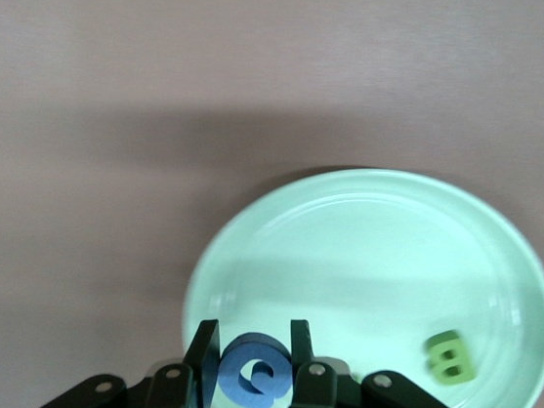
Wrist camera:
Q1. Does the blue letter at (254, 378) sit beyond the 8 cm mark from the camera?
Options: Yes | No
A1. Yes

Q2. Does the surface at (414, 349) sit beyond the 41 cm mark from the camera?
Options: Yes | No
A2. No

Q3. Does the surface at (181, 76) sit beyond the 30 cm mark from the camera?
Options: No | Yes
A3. No

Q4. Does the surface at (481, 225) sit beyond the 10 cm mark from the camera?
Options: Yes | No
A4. Yes

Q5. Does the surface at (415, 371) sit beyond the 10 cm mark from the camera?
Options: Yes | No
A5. Yes

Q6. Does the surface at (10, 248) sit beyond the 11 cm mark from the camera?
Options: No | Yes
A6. Yes

